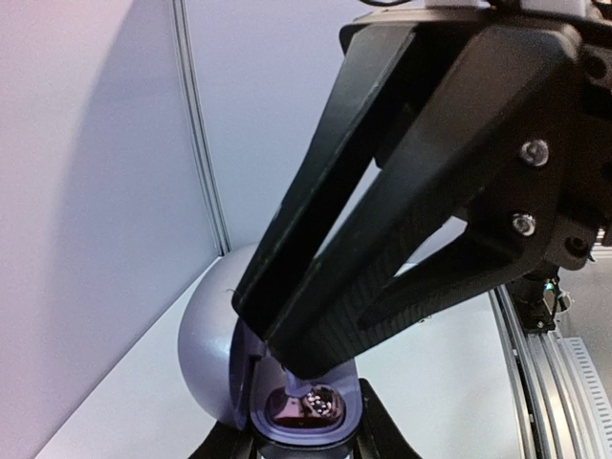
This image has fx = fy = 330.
Operator: From the camera, how far is the grey-purple case seen at <213, 350>?
A. 63 millimeters
B. 234 millimeters
C. 121 millimeters
D. 33 millimeters
Robot: A. 63 millimeters
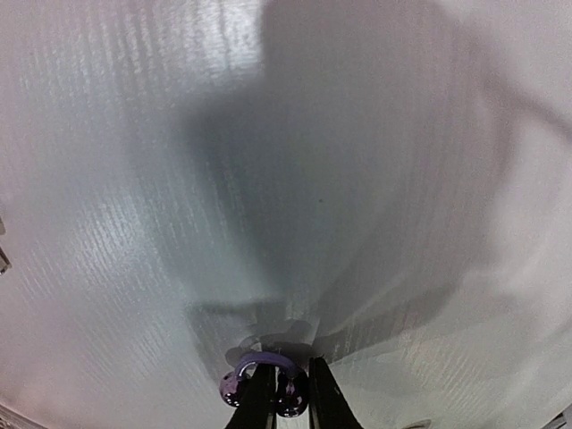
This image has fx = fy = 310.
Operator: From the camera, how far is the surface at <512, 219>?
A. 106 millimeters
B. 65 millimeters
Robot: B. 65 millimeters
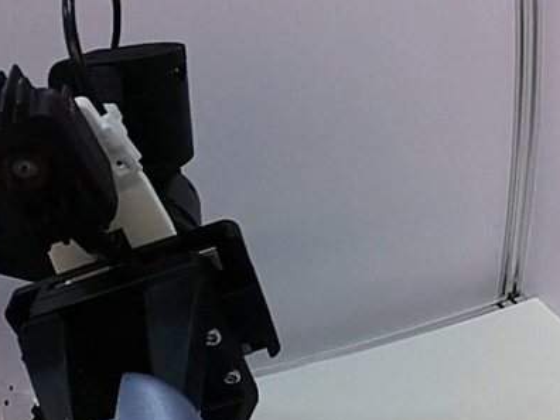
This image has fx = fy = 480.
Operator: From the camera, how far is the surface at <366, 287>?
A. 362 millimeters
B. 176 millimeters
C. 745 millimeters
Robot: C. 745 millimeters
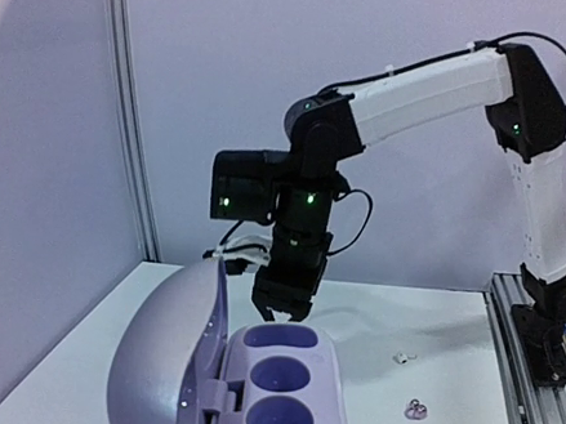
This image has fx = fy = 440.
Operator: From the camera, how far is the surface at <375, 320>?
A. 1163 millimeters
B. 692 millimeters
C. 411 millimeters
Robot: B. 692 millimeters
